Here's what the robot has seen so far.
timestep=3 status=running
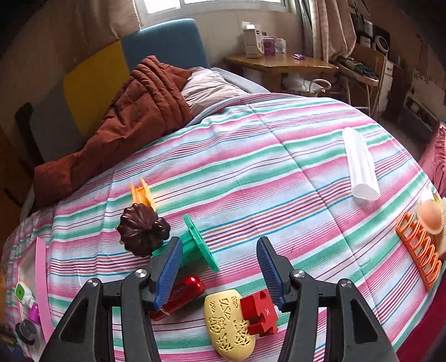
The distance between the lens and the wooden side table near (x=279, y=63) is 58.8 cm.
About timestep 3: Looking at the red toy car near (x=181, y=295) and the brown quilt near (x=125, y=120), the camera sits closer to the red toy car.
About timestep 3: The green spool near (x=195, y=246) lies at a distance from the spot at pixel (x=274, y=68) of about 74.0 cm.
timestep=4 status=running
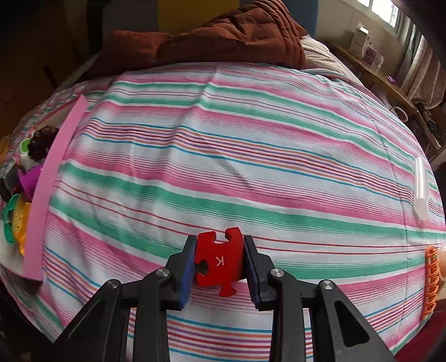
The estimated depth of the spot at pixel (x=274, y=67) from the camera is 26.1 cm.
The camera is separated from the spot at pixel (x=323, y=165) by 16.6 cm.
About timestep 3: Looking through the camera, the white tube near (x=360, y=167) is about 18.5 cm away.
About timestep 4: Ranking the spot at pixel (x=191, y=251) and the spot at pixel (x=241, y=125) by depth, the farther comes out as the spot at pixel (x=241, y=125).
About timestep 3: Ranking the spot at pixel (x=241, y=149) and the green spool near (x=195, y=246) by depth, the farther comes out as the spot at pixel (x=241, y=149).
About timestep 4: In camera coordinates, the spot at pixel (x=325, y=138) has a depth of 18.3 cm.
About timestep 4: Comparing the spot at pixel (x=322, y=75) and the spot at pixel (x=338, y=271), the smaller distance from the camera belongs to the spot at pixel (x=338, y=271).
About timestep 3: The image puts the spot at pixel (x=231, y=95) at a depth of 39.8 cm.
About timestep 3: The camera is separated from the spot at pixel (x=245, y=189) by 22.9 cm.
